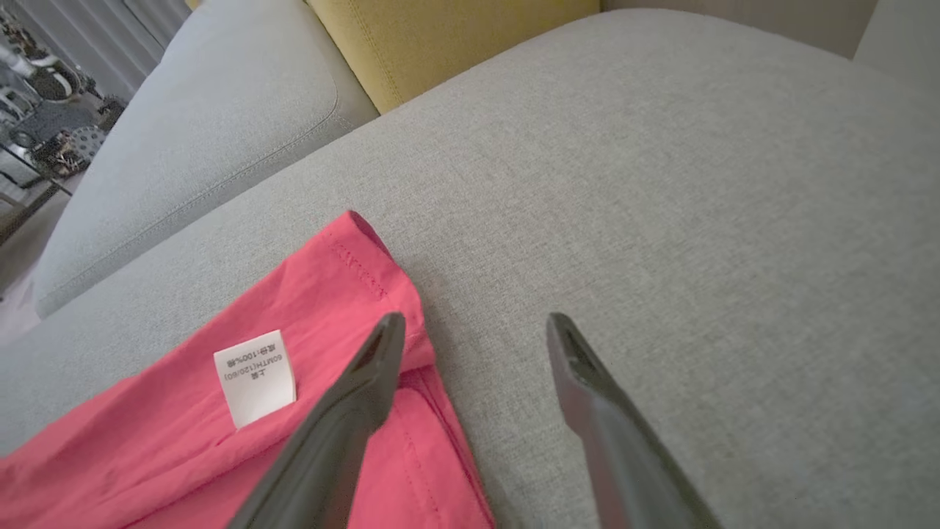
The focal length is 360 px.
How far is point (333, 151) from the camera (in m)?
0.31
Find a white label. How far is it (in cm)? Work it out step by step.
Position in the image: (255, 376)
Edge pixels: (244, 341), (269, 413)
Apparent span = √((269 - 244)² + (413 - 341)²) = 76 px
Real span ≈ 3.1 cm
Distance = focal length × real span / apparent span = 360 × 3.1 / 76 = 14.7 cm
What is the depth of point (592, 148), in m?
0.20
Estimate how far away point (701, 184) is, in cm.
16.8
